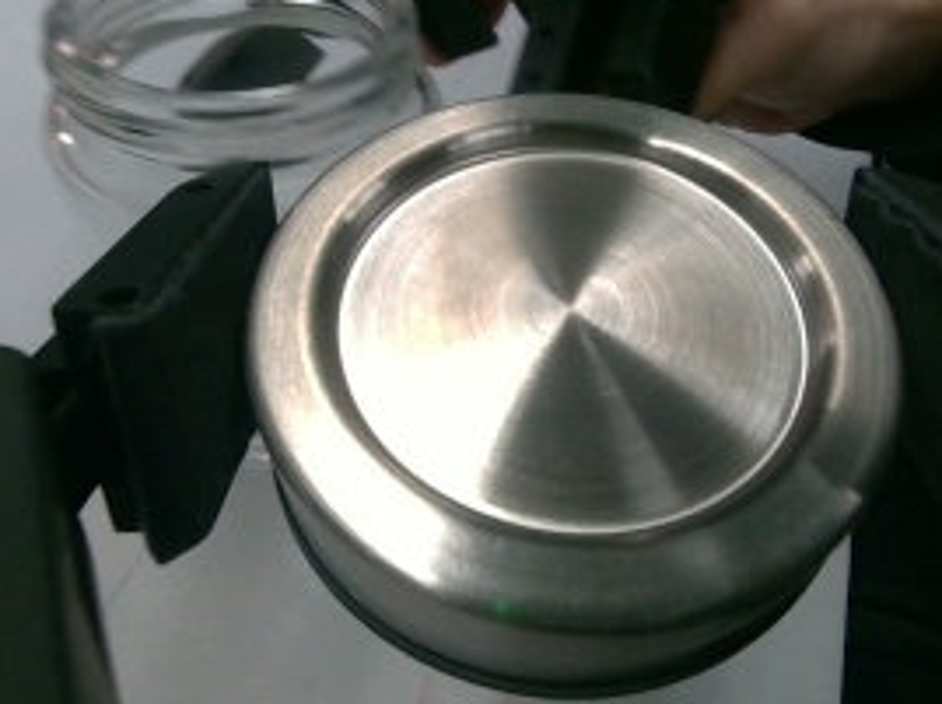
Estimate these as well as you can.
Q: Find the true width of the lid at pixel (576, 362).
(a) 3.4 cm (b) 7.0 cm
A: (b)
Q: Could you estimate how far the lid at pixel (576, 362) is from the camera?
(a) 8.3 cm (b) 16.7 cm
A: (a)
